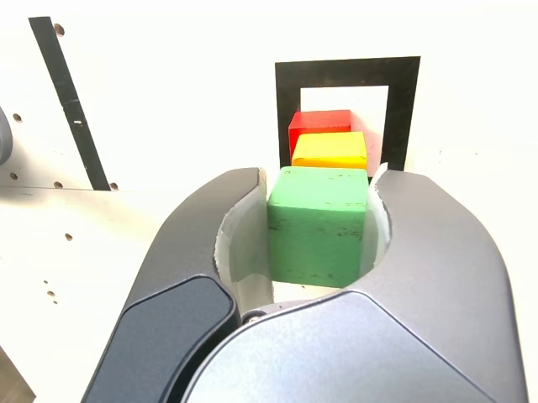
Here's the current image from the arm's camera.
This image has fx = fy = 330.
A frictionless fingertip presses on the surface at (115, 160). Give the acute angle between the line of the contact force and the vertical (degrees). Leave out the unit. 0
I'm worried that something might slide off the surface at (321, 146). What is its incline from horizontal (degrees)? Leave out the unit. 90
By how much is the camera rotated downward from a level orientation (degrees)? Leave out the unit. 58
